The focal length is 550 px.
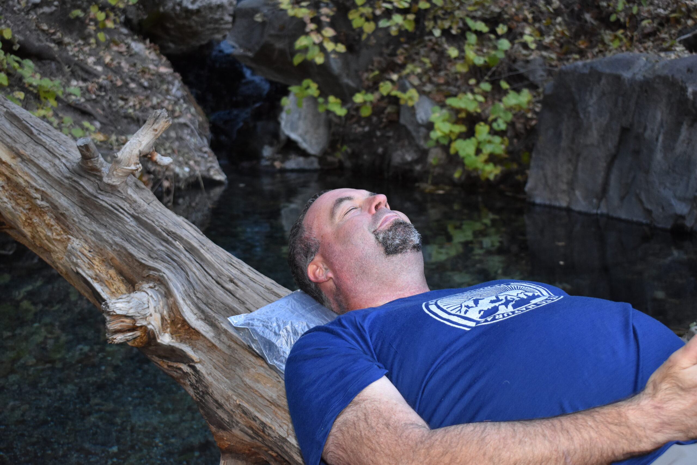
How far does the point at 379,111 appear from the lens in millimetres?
9156

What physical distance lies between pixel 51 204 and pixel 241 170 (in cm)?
779

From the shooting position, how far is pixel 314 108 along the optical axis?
1008 cm

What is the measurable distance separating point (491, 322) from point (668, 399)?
1.37 feet

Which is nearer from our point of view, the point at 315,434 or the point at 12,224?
the point at 315,434

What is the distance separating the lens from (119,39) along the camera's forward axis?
7770 millimetres

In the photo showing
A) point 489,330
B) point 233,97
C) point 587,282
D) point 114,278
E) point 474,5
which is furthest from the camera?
point 233,97

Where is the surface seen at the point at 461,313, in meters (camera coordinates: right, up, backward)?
(0.30, -0.22, -1.47)

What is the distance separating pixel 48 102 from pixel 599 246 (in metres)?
5.63

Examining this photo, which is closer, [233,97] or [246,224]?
[246,224]

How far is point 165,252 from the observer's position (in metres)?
2.26

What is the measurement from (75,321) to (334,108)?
19.5 feet

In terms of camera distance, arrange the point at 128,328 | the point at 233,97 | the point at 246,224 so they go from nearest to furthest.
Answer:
the point at 128,328 < the point at 246,224 < the point at 233,97

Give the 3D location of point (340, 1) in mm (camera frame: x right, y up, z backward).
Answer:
(-126, 3736, -8891)

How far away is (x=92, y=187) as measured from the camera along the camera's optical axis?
238 centimetres

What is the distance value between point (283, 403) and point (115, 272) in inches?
39.5

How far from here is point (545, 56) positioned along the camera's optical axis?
25.2 feet

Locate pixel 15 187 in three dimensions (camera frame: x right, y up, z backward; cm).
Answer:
(-149, 20, -246)

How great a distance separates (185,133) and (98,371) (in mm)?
5192

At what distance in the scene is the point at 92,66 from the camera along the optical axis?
23.2ft

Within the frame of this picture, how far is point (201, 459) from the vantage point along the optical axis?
2.44 m

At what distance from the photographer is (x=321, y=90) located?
9766mm
